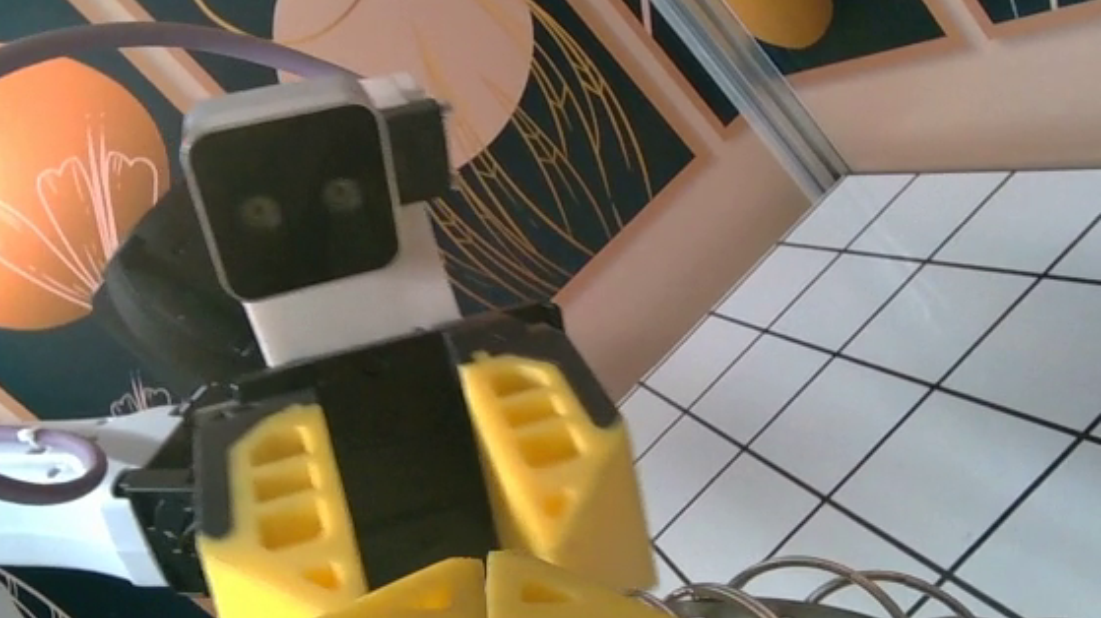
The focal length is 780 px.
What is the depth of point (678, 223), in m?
0.832
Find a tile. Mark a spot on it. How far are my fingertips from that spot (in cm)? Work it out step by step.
Where the fingertips would meet: at (487, 598), depth ≈ 9.3 cm
Tile: at (958, 461), depth ≈ 43.8 cm
Ahead = object depth - fingertip depth = 43.8 - 9.3 = 34.5 cm
Right of the fingertips ≈ 27.5 cm
Down from the fingertips ≈ 5.1 cm
Distance = √(ahead² + right² + down²) = √(34.5² + 27.5² + 5.1²) = 44.4 cm
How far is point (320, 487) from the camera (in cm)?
14.3
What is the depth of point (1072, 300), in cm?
46.2
